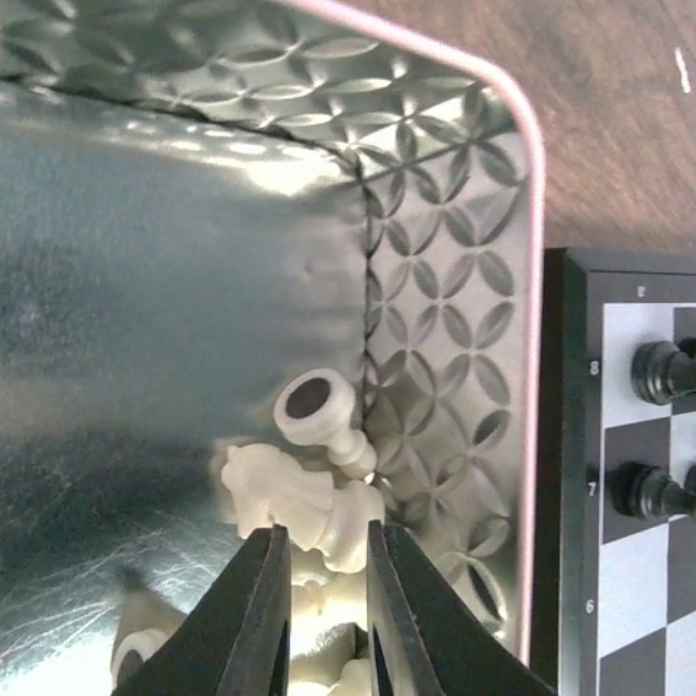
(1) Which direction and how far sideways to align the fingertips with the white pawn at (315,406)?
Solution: 0.003 metres to the left, roughly.
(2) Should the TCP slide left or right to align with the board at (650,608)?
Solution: right
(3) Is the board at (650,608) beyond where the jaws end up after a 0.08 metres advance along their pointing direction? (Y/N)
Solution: N.
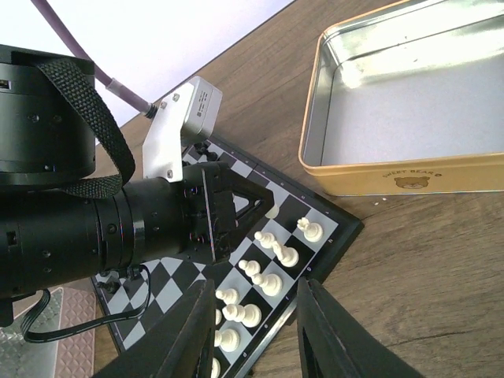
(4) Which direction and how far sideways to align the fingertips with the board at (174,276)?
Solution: 0.093 metres to the left, roughly.
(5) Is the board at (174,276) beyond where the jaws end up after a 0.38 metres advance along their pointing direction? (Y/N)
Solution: N.
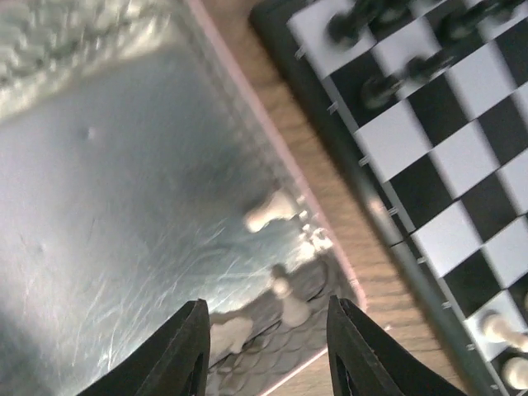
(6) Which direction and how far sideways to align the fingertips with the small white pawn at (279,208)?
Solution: 0.005 metres to the right, roughly.
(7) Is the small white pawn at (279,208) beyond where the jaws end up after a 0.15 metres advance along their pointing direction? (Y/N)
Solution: N.
